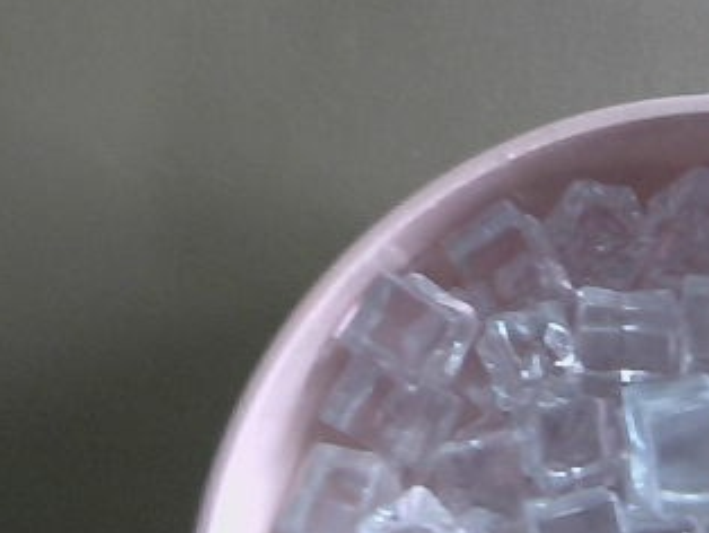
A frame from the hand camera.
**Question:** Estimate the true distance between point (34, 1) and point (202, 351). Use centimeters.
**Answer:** 10.8

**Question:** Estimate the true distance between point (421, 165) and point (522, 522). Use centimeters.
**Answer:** 10.2

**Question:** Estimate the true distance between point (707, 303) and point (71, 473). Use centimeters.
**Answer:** 17.9

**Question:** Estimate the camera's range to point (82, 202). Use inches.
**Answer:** 11.7

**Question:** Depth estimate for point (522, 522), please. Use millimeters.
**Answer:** 248

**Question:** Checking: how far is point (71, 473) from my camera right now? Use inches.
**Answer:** 11.9

